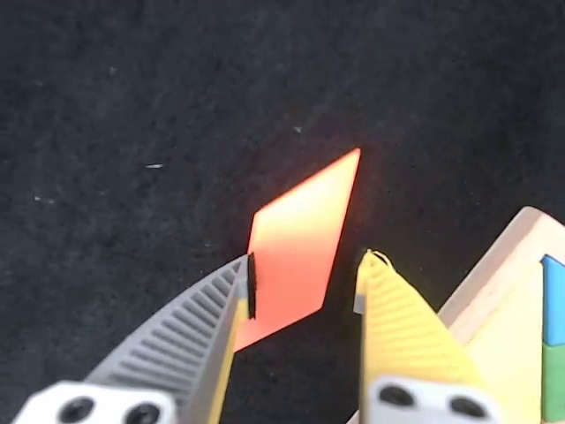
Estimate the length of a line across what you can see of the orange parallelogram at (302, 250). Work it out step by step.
Real size ≈ 2.6 cm
Opposite edges: (250, 237), (333, 258)
Size in the image = √((333 − 250)² + (258 − 237)²) = 86 px
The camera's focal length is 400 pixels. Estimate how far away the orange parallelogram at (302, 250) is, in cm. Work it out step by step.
Depth = focal length × real size / size in the image = 400 × 2.6 / 86 = 12.1 cm
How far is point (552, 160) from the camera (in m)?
0.124
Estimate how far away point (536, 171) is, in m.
0.125
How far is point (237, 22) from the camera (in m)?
0.102
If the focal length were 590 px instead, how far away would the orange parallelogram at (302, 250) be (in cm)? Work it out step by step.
Depth = focal length × real size / size in the image = 590 × 2.6 / 86 = 17.8 cm
